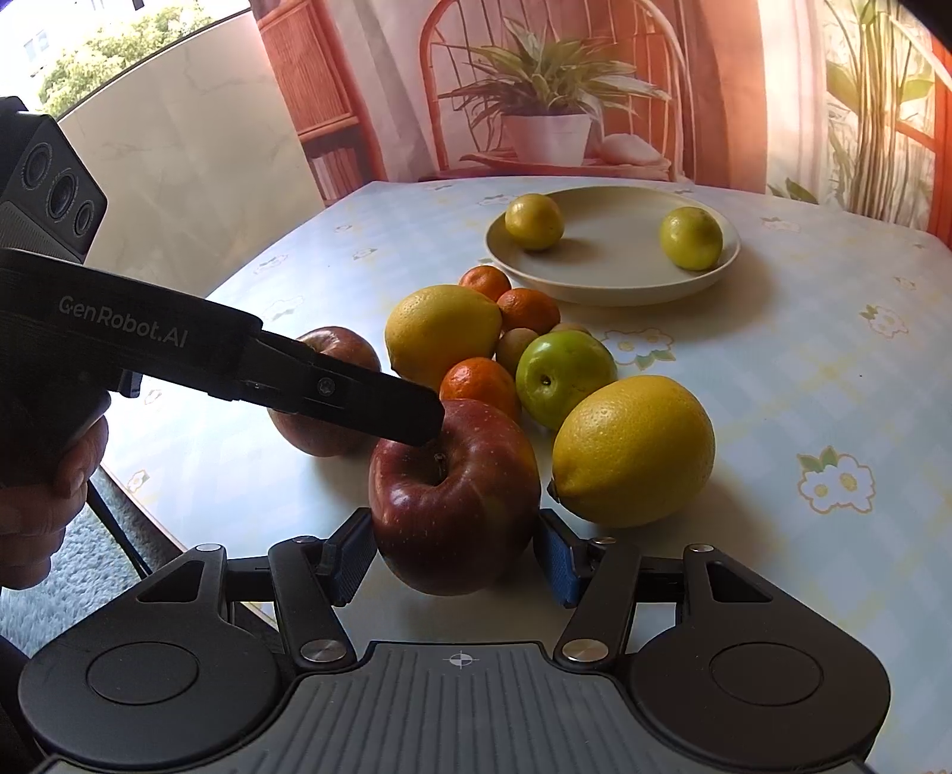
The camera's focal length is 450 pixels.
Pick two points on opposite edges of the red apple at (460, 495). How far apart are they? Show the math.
True size ≈ 4.9 cm
Endpoints: (372, 508), (539, 484)
Size in pixels = √((539 - 372)² + (508 - 484)²) = 169 px
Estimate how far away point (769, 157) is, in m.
0.417
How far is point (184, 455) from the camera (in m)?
0.266
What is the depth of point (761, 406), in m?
0.186
